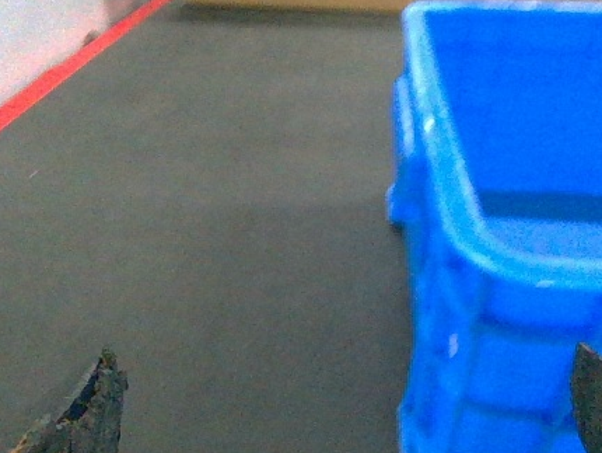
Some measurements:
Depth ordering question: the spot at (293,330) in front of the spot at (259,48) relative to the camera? Yes
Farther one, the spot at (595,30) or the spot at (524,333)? The spot at (595,30)
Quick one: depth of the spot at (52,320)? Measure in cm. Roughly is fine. Approx. 40cm
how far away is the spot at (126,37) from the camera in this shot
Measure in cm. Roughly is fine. Approx. 98cm
